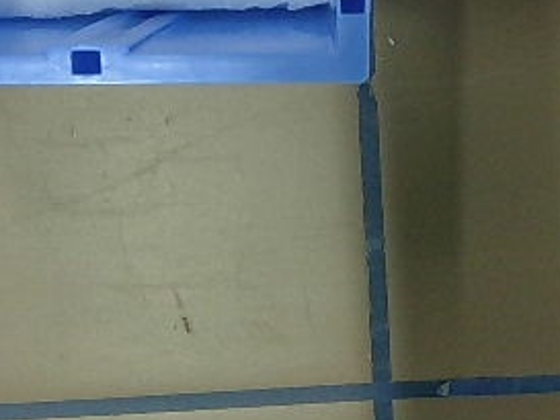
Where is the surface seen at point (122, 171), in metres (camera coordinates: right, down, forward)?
(-0.082, -0.020, 0.494)

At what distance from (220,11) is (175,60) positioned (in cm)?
11.2

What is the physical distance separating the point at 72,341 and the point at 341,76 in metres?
0.257

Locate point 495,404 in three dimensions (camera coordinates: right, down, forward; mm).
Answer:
(116, 105, 522)

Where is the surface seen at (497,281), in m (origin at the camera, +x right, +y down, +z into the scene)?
(0.114, 0.037, 0.503)

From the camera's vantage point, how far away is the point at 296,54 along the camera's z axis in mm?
333

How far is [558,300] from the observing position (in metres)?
0.505

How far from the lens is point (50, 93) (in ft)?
1.587

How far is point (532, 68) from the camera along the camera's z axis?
0.471 m

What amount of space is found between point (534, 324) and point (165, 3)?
256mm

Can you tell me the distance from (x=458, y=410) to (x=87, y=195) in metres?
0.230

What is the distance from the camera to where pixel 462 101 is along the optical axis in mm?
477

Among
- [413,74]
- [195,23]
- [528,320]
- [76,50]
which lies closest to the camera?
[76,50]

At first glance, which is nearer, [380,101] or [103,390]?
[380,101]

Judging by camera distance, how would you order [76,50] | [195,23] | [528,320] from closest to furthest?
[76,50] → [195,23] → [528,320]

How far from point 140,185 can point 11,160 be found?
68 mm

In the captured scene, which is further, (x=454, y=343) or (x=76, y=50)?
(x=454, y=343)

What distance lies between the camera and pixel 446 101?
47.7 cm

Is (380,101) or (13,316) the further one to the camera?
(13,316)

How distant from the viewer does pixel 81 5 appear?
0.436m

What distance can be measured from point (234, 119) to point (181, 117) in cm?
2.7

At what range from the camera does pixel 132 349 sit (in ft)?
1.709

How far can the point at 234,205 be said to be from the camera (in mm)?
497
